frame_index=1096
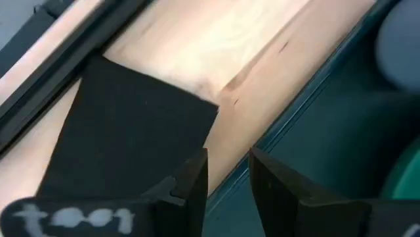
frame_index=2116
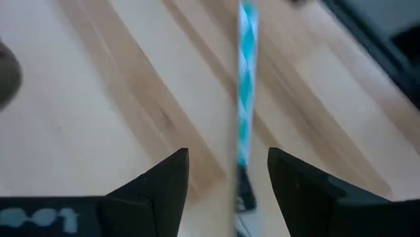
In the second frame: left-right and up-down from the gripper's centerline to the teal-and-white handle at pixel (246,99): Right by 1 cm, then up by 2 cm
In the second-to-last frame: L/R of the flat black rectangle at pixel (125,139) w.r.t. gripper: Left
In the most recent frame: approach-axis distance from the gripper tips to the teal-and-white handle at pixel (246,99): 5 cm
